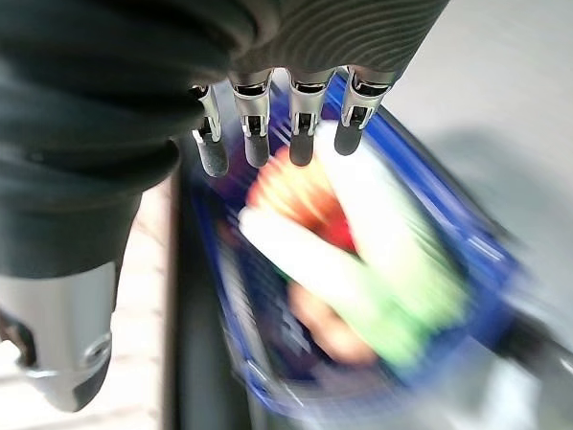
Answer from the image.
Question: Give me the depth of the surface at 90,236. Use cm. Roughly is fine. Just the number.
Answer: 6

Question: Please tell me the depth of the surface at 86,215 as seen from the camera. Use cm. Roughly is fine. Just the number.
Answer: 6

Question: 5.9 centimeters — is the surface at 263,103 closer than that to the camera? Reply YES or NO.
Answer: NO

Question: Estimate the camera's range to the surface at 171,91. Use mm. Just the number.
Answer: 56

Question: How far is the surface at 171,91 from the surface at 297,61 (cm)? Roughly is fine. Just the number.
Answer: 4

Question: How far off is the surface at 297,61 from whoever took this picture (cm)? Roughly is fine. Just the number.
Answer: 9

